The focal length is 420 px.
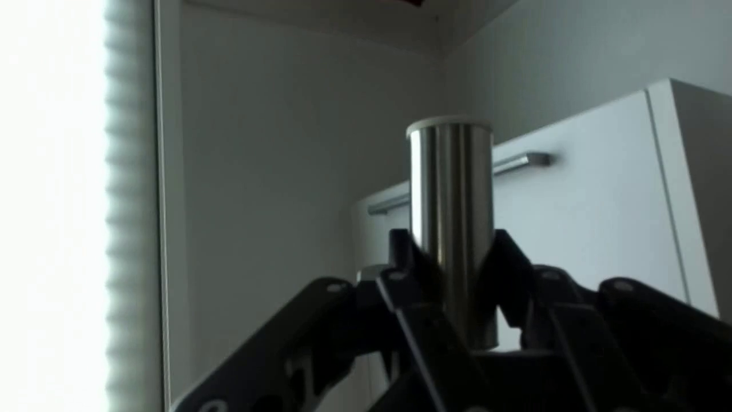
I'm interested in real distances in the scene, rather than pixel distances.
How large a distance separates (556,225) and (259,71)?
2.243ft

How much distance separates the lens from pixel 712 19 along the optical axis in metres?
0.620

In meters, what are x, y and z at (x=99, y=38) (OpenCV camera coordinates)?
(-0.523, -0.330, 0.816)

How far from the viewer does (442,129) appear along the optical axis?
0.481ft

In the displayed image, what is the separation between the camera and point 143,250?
80.5cm

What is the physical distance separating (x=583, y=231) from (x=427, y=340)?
1.379 ft

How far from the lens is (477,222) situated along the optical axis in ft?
0.473

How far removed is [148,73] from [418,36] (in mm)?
649

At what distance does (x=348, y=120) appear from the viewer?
0.976 meters

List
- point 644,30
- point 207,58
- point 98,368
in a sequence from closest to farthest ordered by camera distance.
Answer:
point 644,30 < point 98,368 < point 207,58

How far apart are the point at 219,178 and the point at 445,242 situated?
757mm

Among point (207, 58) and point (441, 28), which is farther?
point (441, 28)

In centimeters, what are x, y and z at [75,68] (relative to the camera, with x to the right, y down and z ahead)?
(-55.2, -26.2, 79.1)

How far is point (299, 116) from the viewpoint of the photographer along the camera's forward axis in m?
0.921

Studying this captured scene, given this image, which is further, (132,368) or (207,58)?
(207,58)

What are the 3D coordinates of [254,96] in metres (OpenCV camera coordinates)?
(-0.241, -0.232, 0.879)

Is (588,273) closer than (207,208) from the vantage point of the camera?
Yes

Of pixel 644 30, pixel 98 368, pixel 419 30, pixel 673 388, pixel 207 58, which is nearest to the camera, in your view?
pixel 673 388

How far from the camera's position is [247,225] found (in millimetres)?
836

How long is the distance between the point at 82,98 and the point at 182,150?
0.207m

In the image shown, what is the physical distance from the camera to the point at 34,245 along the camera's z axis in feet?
2.414

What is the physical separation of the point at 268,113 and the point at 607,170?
66.8 cm

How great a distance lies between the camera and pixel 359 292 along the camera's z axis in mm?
125
